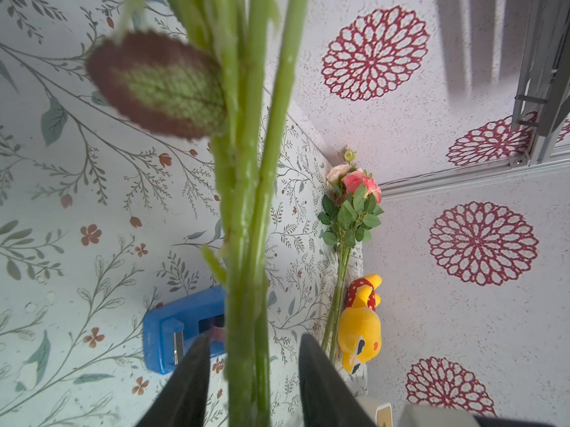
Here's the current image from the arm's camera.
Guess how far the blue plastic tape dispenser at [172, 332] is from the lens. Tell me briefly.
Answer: The camera is separated from the blue plastic tape dispenser at [172, 332] by 19.4 centimeters.
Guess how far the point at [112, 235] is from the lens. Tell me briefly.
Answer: The camera is separated from the point at [112, 235] by 19.3 centimeters.
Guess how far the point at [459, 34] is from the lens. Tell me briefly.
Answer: The camera is separated from the point at [459, 34] by 39.5 centimeters.
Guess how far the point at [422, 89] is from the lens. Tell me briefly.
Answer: The camera is separated from the point at [422, 89] by 49.0 centimeters.
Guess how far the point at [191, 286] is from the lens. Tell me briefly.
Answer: The camera is separated from the point at [191, 286] by 25.0 centimeters.
